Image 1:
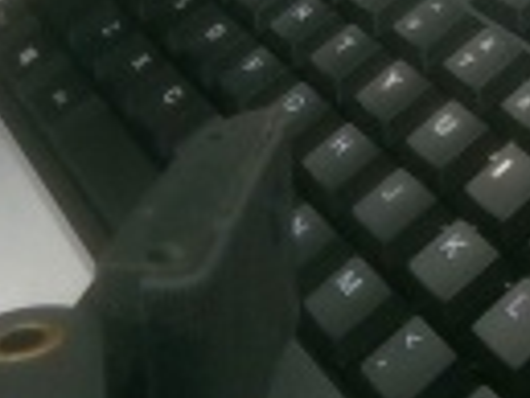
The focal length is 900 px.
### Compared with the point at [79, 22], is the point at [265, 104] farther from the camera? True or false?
False.

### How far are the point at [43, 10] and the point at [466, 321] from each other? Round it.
Measured in 3D, the distance from the point at [43, 10] to the point at [466, 321] is 0.17 m.

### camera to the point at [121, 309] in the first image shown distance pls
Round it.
The picture puts the point at [121, 309] in the first image shown at a depth of 0.07 m.

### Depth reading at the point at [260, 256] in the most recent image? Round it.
From the lens, the point at [260, 256] in the most recent image is about 0.09 m away.

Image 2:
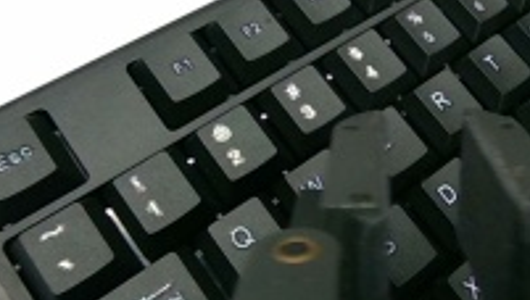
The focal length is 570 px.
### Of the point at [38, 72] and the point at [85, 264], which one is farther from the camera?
Comparing how far the point at [85, 264] and the point at [38, 72] are from the camera, the farther is the point at [38, 72].

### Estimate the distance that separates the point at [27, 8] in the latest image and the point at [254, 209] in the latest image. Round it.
The Euclidean distance from the point at [27, 8] in the latest image to the point at [254, 209] in the latest image measures 0.09 m.

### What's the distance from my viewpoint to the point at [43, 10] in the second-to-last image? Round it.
The point at [43, 10] in the second-to-last image has a depth from the camera of 0.27 m.

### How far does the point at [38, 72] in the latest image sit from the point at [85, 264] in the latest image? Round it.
Going straight from the point at [85, 264] in the latest image to the point at [38, 72] in the latest image covers 0.06 m.

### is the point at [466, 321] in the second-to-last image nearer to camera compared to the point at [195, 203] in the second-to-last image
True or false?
False.

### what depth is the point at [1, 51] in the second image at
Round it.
The estimated depth of the point at [1, 51] in the second image from the camera is 0.16 m.

